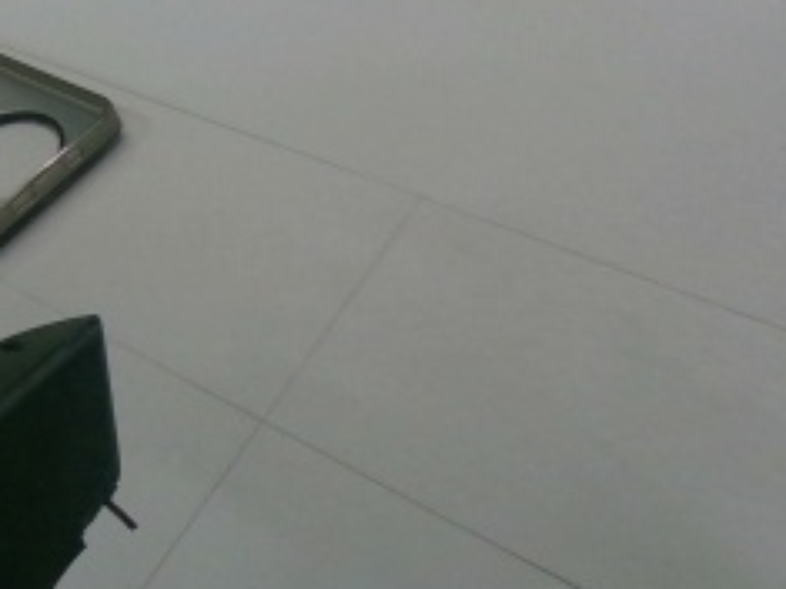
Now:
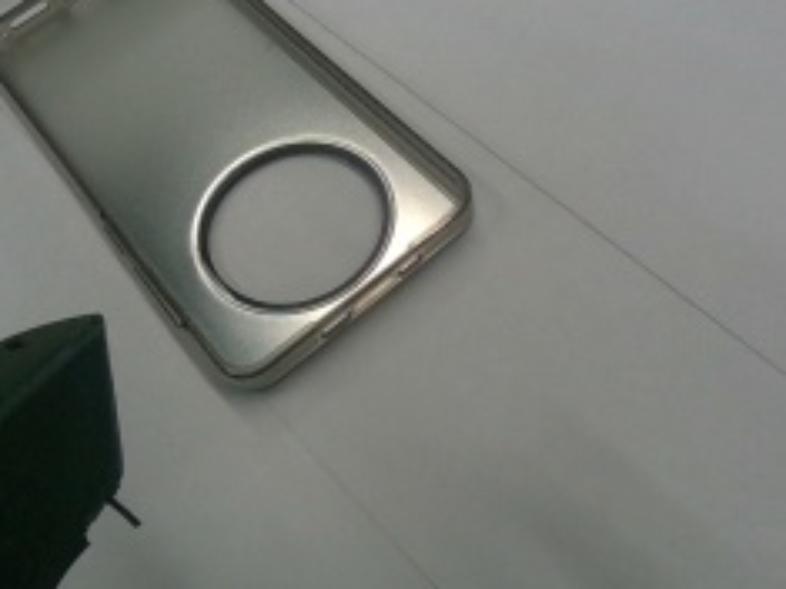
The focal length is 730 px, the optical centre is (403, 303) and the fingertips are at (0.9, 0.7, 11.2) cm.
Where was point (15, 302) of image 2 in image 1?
out of view
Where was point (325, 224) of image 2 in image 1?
[18, 157]
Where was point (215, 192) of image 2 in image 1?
out of view
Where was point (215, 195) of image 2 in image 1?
out of view
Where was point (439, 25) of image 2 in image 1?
[93, 30]
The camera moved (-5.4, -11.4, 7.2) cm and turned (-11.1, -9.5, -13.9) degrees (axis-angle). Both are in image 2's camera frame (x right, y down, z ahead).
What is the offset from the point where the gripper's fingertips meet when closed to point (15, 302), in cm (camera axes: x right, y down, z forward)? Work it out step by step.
Same point in image 1: out of view, so can't triangulate
Depth by eye: about 20.3 cm
Right of the camera = (x - centre x) * depth / focal length = (15 - 403) * 20.3 / 730 = -10.8 cm
Down from the camera = (y - centre y) * depth / focal length = (302 - 303) * 20.3 / 730 = 0.0 cm
Offset = (right, down, depth) - fingertips = (-10.8, 0.0, 20.3) - (0.9, 0.7, 11.2) = (-11.7, -0.7, 9.1) cm
Would the fingertips close on that exact spot? no
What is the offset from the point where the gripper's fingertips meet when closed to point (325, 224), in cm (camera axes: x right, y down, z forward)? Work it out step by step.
Same point in image 1: (18, 157)
Lens distortion: small
Without the rotation = (18, 157) rotated by (11.1, 9.5, 13.9) degrees = (202, -58)
Shift in y = -58 - 224 = -282 px
Pixels from centre = -58 - 303 = -361 px
Depth = (focal length * move down - pixels from centre * move ahead) / shift = (730 * (-11.4) - (-361) * 7.2) / (-282) = (-8322 - (-2599.2)) / (-282) = -5722.8 / (-282) = 20.3 cm
Right of the camera = (x - centre x) * depth / focal length = (325 - 403) * 20.3 / 730 = -2.2 cm
Down from the camera = (y - centre y) * depth / focal length = (224 - 303) * 20.3 / 730 = -2.2 cm
Offset = (right, down, depth) - fingertips = (-2.2, -2.2, 20.3) - (0.9, 0.7, 11.2) = (-3.1, -2.9, 9.1) cm
Would the fingertips close on that exact spot? no
